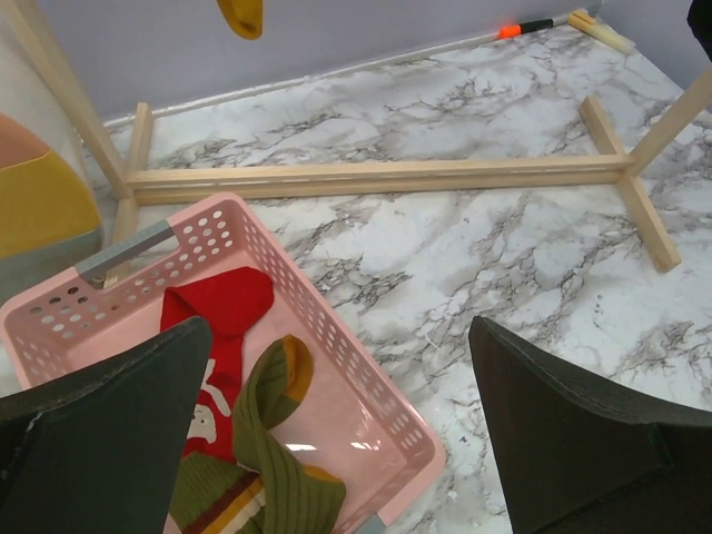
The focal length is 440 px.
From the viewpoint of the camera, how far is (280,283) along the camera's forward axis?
41.4cm

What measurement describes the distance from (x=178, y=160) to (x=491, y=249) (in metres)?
0.382

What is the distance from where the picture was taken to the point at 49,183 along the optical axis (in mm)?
306

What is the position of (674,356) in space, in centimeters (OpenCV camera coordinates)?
(32.6, 8.7, 44.6)

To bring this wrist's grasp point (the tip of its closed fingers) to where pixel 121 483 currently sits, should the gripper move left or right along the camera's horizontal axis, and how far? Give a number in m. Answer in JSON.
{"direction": "left", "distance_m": 0.045}

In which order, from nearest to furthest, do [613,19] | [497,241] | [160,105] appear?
1. [497,241]
2. [160,105]
3. [613,19]

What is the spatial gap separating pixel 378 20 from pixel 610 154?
0.360 meters

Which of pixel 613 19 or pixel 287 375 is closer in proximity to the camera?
pixel 287 375

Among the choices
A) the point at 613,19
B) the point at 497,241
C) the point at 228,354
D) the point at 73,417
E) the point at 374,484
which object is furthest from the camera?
the point at 613,19

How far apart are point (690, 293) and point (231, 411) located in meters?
0.501

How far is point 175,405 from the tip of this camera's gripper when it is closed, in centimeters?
5.6

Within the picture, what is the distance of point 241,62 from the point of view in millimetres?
561

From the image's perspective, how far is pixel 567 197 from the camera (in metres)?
0.541

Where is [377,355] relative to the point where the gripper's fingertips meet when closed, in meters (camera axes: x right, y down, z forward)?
(0.024, 0.061, 0.272)

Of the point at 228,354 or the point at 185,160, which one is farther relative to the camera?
the point at 185,160

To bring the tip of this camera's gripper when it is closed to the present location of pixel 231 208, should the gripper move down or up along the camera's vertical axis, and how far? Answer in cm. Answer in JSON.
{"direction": "up", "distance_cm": 7.8}

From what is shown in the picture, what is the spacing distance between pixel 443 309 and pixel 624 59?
568mm

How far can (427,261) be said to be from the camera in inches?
18.81

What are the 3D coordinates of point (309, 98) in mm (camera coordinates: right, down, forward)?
(-68, -237, 591)

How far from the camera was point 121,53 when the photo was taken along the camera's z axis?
1.594 feet

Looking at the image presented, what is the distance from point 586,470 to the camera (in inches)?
2.96

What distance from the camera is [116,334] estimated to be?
1.334 feet

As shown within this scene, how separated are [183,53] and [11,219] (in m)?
0.307

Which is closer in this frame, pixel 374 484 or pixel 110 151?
pixel 374 484

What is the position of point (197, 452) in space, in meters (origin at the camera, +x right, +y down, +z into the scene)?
(-0.126, 0.140, 0.337)

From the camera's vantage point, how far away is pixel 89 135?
0.380 metres

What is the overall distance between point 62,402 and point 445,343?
15.09 inches
